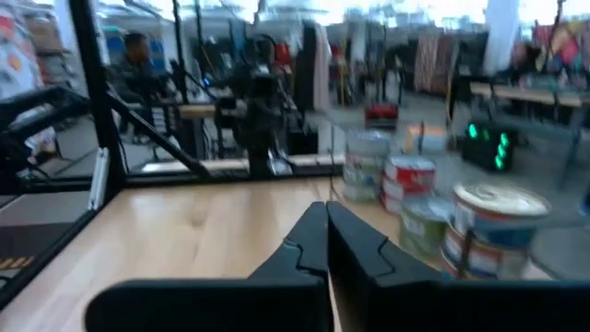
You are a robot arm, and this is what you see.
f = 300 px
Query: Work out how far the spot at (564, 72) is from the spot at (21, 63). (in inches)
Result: 211.5 in.
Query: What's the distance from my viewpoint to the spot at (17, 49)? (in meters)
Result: 2.814 m.
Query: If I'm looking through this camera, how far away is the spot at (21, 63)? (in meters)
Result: 2.836 m.
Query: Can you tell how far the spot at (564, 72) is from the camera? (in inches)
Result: 118.8 in.
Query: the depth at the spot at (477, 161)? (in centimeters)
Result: 318.1 cm.
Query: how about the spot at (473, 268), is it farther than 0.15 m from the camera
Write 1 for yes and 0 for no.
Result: 1
